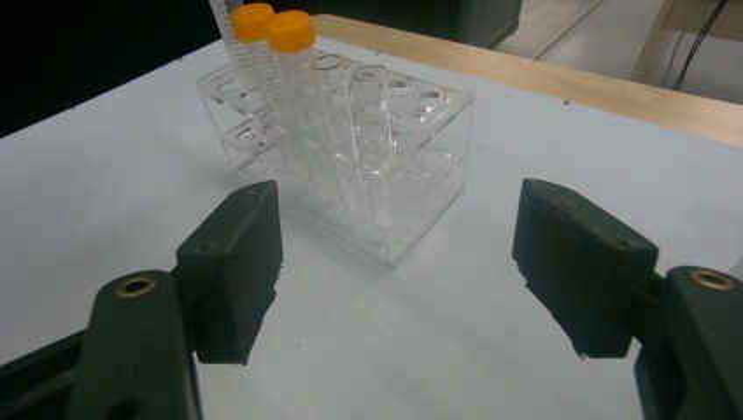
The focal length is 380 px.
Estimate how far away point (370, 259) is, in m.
0.224
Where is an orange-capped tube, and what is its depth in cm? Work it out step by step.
Position in the image: (272, 35)
Opposite edges: (267, 32), (314, 32)
Size in pixels = 314 − 267 = 47 px
Actual size ≈ 2.0 cm
Distance from the camera = focal length × actual size ÷ size in pixels = 380 × 2.0 ÷ 47 = 16.2 cm
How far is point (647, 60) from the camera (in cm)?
127.3
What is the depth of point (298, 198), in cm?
26.4
